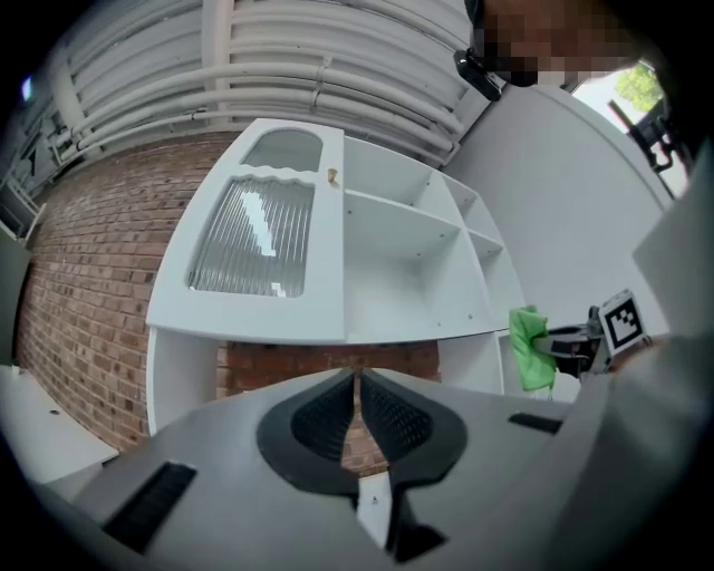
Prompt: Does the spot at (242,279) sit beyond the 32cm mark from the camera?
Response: No

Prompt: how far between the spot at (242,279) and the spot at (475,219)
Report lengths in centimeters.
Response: Around 94.1cm

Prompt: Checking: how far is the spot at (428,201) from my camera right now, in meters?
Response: Around 0.625m

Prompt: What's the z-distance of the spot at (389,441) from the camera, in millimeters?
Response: Around 75mm

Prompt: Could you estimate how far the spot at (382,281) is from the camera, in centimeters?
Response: Around 59.2cm

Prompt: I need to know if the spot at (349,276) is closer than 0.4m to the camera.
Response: No

